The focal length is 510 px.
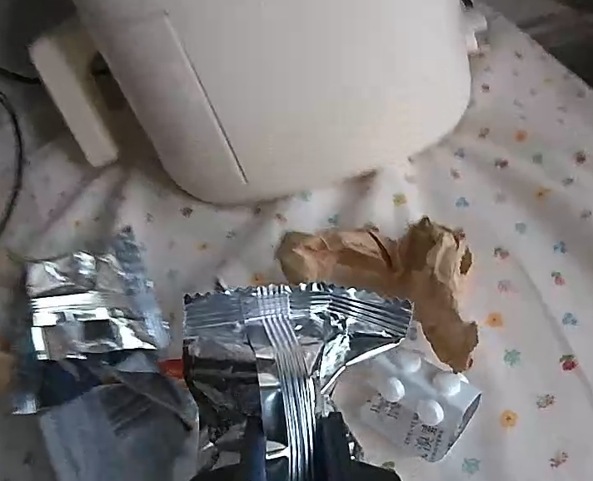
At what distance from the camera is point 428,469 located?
0.587 ft

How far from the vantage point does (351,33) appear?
227 millimetres

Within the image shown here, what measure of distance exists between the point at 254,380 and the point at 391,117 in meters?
0.183

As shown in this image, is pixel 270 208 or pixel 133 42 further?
pixel 270 208

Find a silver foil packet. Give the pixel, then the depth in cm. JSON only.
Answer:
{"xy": [290, 359], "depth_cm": 12.9}

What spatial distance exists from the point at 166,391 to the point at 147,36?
0.522 ft

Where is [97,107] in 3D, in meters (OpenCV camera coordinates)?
(-0.136, -0.095, 0.330)

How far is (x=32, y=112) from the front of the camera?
0.444 m

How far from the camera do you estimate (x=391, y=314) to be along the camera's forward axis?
15.2cm

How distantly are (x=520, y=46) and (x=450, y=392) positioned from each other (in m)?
0.284

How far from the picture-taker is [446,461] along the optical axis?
0.585 feet

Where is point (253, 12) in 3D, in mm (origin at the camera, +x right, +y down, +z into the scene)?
(-18, -102, 212)

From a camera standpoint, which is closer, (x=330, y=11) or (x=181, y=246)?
(x=330, y=11)

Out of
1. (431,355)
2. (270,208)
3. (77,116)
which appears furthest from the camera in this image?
(77,116)

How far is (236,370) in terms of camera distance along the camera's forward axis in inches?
5.13

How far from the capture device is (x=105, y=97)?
33.5 cm

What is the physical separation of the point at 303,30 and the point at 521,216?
14.1cm

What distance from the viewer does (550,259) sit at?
0.224 metres
